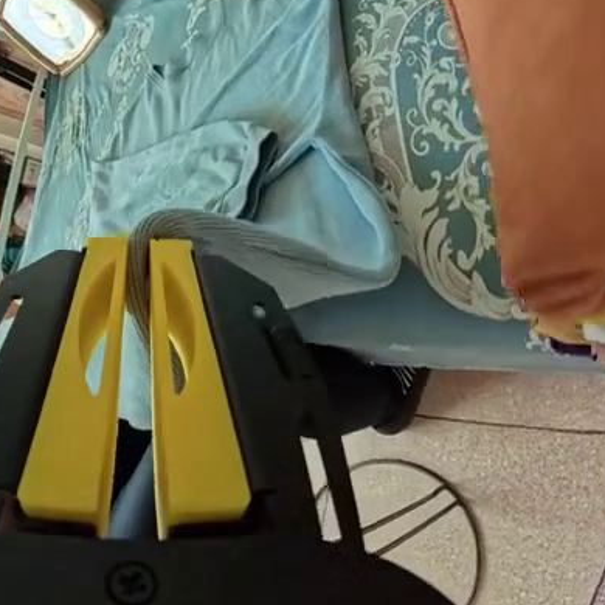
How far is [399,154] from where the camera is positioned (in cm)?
44.9

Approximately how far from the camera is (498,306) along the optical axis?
37.6 centimetres

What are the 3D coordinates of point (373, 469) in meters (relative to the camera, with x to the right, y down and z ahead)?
(0.194, 0.406, 1.076)

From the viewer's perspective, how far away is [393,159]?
453mm

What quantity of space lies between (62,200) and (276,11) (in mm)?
901

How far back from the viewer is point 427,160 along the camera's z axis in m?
0.427

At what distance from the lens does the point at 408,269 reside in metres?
0.430

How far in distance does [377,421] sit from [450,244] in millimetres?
716

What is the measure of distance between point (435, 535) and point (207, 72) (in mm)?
1066

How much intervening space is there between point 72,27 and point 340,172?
134.0cm

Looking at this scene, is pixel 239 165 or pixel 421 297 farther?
pixel 239 165

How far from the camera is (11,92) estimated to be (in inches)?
71.13

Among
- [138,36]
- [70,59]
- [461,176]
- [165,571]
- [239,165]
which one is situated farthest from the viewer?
[70,59]

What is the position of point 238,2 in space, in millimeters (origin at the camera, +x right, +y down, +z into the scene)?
(-78, -533, 667)

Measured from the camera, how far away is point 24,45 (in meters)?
1.235

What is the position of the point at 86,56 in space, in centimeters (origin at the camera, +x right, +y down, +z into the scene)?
(-71.4, -88.1, 124.3)

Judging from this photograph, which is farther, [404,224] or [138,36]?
[138,36]

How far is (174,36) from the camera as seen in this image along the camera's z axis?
2.760 ft

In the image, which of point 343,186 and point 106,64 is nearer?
point 343,186

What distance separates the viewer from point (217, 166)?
637 mm

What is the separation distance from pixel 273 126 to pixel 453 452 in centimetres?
77.4

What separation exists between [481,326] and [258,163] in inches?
13.67

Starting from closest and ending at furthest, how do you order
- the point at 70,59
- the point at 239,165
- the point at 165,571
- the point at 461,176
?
the point at 165,571, the point at 461,176, the point at 239,165, the point at 70,59
